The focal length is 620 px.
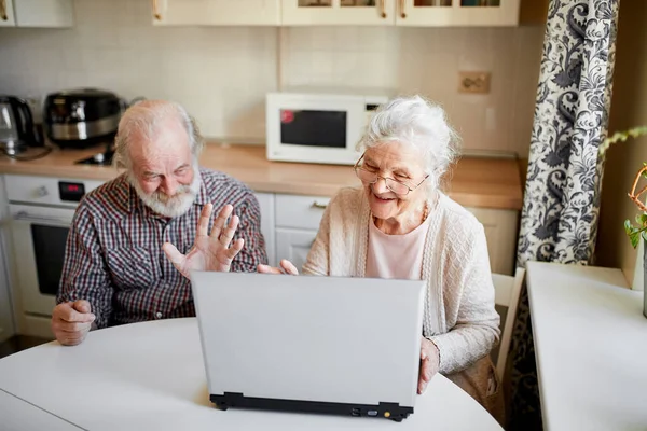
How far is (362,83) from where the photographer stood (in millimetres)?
2750

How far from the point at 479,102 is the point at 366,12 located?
66 cm

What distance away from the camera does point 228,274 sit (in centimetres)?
101

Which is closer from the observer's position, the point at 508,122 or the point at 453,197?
the point at 453,197

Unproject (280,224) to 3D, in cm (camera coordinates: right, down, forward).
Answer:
(-17, 4, 244)

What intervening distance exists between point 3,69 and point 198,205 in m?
1.95

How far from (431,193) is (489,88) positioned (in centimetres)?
124

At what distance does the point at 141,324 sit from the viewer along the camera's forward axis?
59.6 inches

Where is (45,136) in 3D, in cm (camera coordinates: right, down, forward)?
(-137, -39, 307)

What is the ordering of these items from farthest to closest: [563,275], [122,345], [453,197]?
[453,197], [563,275], [122,345]

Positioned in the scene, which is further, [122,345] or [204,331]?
[122,345]

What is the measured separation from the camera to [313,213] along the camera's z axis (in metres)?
2.39

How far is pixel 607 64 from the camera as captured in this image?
5.82 ft

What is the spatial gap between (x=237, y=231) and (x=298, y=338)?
2.84 ft

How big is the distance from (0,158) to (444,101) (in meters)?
1.93

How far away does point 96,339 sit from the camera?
4.77 ft

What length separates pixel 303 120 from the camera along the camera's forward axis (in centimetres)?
255

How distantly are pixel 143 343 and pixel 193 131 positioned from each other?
663 mm

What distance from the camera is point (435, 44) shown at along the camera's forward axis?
263 centimetres

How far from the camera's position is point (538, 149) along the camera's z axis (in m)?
1.90

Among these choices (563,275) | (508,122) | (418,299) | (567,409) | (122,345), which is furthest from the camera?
(508,122)

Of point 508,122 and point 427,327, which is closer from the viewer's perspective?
point 427,327

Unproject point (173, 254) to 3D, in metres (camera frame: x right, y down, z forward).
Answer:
(-0.36, 0.09, 1.50)
